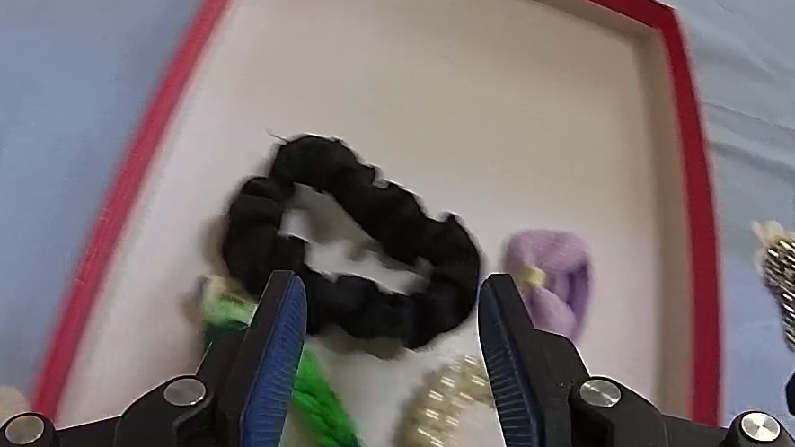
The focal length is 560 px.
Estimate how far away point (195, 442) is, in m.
0.069
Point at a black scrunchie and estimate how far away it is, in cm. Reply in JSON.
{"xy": [354, 304], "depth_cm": 15.7}
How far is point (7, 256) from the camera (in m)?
0.155
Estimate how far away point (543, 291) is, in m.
0.180
